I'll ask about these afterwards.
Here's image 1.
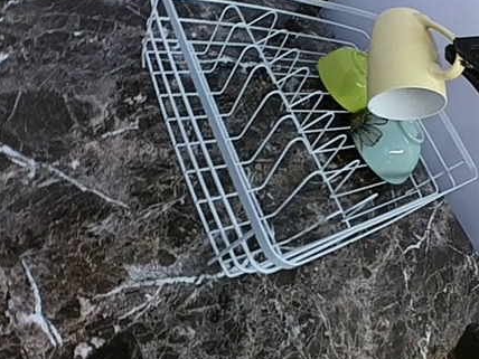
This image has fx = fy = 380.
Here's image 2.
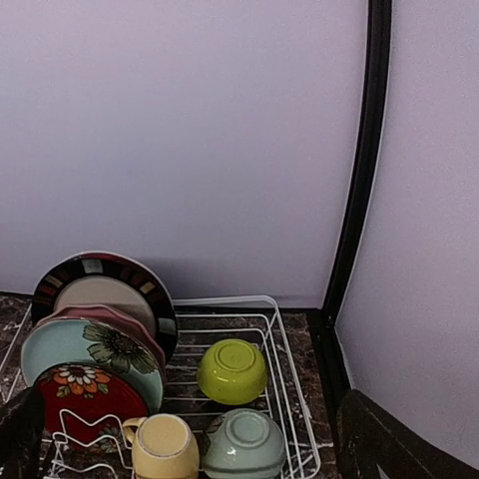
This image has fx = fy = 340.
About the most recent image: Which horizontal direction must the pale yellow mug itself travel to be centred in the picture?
right

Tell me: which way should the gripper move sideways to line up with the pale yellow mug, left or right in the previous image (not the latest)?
right

